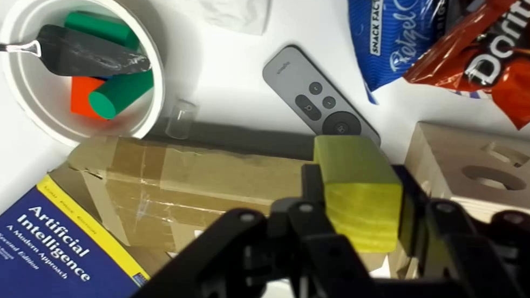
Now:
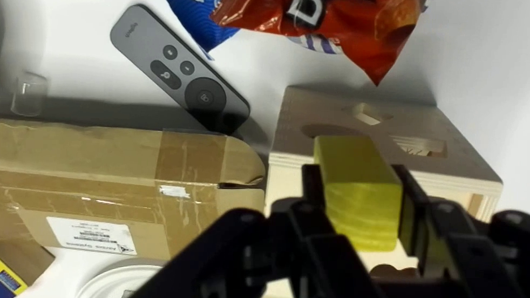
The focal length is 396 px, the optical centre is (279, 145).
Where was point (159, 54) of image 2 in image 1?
[305, 90]
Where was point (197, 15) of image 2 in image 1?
[368, 65]
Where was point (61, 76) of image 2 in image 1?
[209, 104]
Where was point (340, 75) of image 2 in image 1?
[468, 115]
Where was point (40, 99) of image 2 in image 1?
[189, 124]
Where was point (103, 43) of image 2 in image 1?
[254, 78]
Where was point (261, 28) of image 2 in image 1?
[438, 84]
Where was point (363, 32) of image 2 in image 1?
[529, 89]
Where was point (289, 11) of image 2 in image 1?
[467, 71]
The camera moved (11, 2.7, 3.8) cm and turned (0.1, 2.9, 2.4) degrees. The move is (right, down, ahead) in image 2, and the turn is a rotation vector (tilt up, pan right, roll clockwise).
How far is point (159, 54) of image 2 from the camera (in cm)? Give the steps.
Same point in image 1: (305, 90)
Lens distortion: small
Corrected for the turn = (305, 90) rotated by (-0.1, -2.9, -2.4) degrees = (283, 90)
Shift in x = 283 − 159 = 124 px
Pixels from centre = 283 − 279 = 4 px
Depth = (focal length × move right − pixels from centre × move ahead) ÷ shift = (396 × 11 − 4 × 3.8) ÷ 124 = (4356 − 15.2) ÷ 124 = 4340.8 ÷ 124 = 35.0 cm
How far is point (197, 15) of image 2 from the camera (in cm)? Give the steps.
Same point in image 1: (368, 65)
Lens distortion: small
Corrected for the turn = (368, 65) rotated by (-0.1, -2.9, -2.4) degrees = (344, 63)
Shift in x = 344 − 197 = 147 px
Pixels from centre = 344 − 279 = 65 px
Depth = (focal length × move right − pixels from centre × move ahead) ÷ shift = (396 × 11 − 65 × 3.8) ÷ 147 = (4356 − 247) ÷ 147 = 4109 ÷ 147 = 28.0 cm
